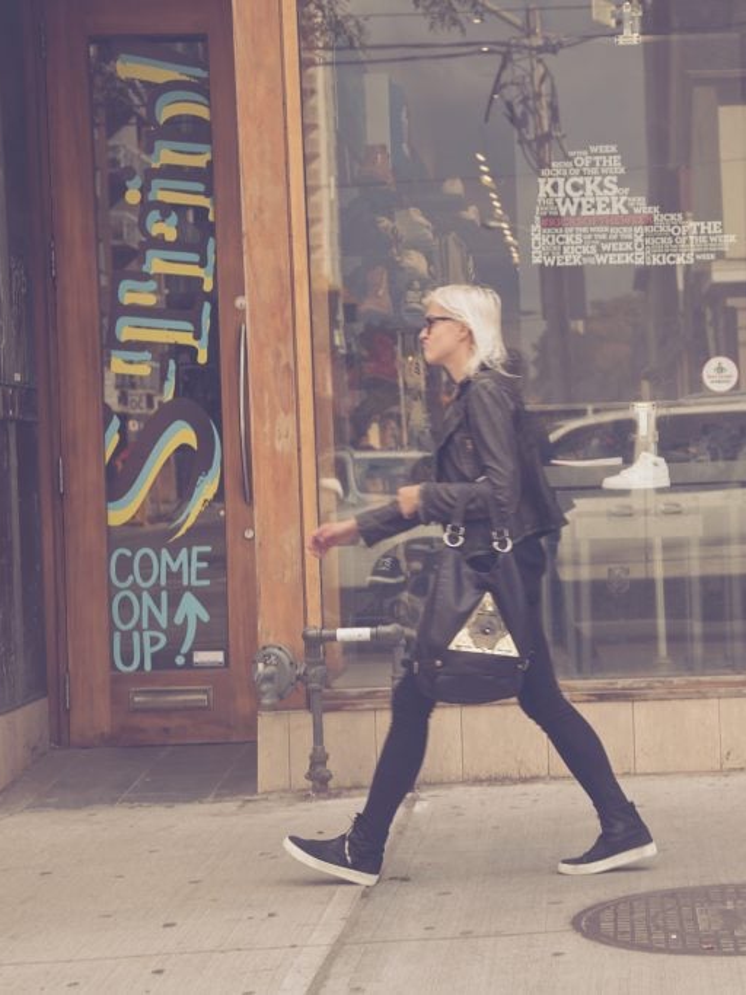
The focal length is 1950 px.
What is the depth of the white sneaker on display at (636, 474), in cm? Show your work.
Endpoints: (602, 481), (670, 477)
True size ~ 27.1 cm
Apparent size = sqrt((670 - 602)**2 + (481 - 477)**2) = 68 px
Distance = focal length * true size / apparent size = 1950 * 27.1 / 68 = 777.1 cm
